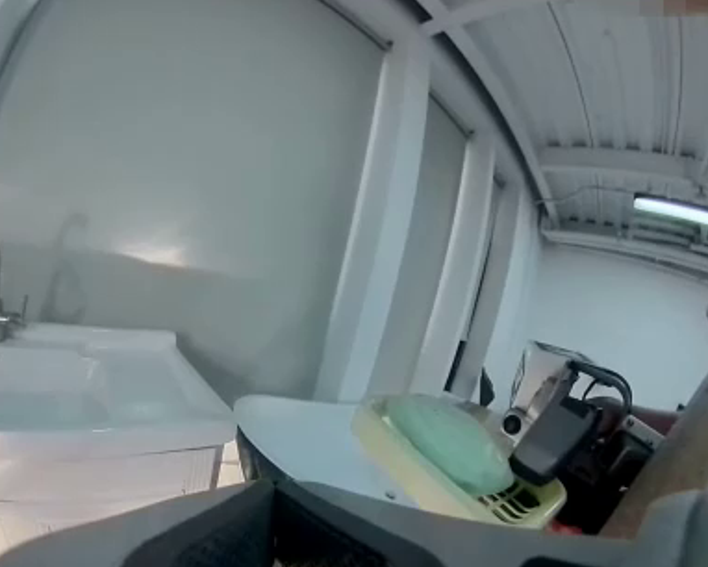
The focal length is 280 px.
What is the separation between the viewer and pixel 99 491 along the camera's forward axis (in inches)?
8.79

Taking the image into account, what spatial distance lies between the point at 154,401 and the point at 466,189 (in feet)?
7.47

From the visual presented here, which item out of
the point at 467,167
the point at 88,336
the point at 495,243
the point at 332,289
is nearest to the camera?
the point at 88,336

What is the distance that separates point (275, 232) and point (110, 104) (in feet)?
2.47

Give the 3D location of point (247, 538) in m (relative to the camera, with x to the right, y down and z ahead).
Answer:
(-0.029, 0.081, 0.061)

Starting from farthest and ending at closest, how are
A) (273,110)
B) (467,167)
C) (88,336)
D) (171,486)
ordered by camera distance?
(467,167) > (273,110) > (88,336) > (171,486)

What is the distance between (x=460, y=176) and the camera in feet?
6.97

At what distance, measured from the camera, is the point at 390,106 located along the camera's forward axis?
4.657 ft

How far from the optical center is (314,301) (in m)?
1.30

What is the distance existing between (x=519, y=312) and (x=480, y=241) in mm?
1435

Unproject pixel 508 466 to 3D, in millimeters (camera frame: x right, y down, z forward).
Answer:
(89, 91, 129)

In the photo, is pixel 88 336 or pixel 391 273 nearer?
pixel 88 336

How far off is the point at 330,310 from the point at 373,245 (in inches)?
14.47

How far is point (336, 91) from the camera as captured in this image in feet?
4.20

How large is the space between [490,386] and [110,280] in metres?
2.63

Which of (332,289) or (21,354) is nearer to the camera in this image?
(21,354)

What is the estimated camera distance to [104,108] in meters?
0.61

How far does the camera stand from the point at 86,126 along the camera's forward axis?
58.0cm

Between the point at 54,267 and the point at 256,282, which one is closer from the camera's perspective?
the point at 54,267

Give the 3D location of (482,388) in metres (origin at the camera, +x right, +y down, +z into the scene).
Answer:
(1.120, 0.826, 2.270)

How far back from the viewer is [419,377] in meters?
2.02

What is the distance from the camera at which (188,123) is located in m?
0.82

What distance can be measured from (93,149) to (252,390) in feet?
3.62
